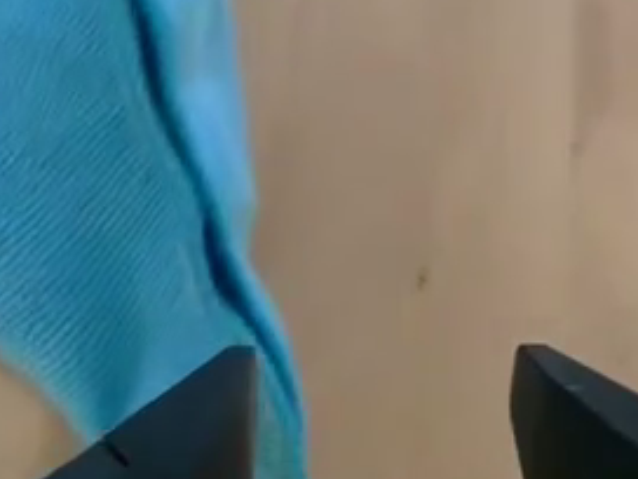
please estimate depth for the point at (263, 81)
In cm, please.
22.2
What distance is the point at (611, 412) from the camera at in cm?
8.2
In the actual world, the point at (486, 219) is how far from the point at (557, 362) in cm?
13.6
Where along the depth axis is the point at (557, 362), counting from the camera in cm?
10.0
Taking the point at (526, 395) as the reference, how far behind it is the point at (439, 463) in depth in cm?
10.8
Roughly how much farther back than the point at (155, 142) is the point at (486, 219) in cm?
3.3
